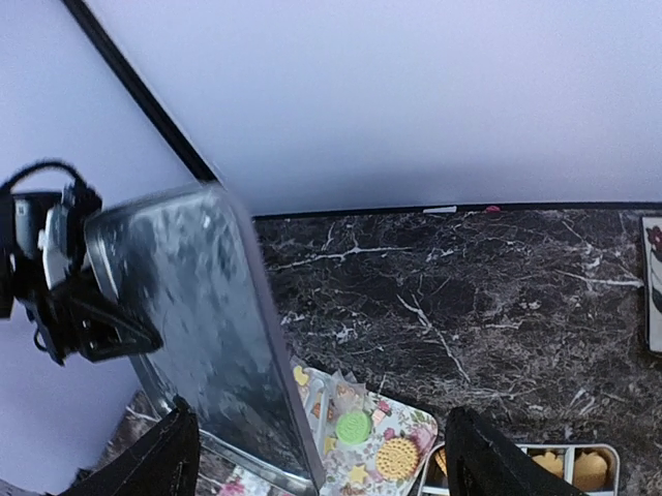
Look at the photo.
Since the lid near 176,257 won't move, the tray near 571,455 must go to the left in the image to meet it.
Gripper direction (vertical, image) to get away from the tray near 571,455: up.
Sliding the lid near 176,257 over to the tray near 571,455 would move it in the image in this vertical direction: down.
